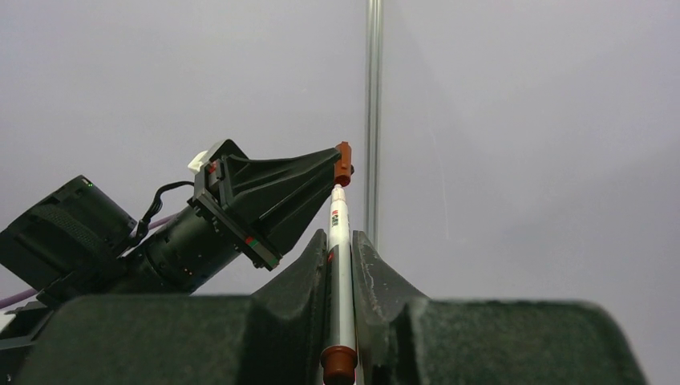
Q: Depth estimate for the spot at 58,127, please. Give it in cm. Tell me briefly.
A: The estimated depth of the spot at 58,127 from the camera is 62.6 centimeters.
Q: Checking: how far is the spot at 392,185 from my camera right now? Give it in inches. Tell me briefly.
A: The camera is separated from the spot at 392,185 by 36.7 inches.
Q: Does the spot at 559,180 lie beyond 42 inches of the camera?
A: nope
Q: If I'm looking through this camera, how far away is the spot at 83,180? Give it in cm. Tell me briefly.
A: The spot at 83,180 sits 24.6 centimeters from the camera.
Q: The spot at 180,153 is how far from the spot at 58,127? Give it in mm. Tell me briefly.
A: Measured point to point, the spot at 58,127 and the spot at 180,153 are 208 millimeters apart.
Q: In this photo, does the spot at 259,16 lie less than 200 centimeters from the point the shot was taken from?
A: yep
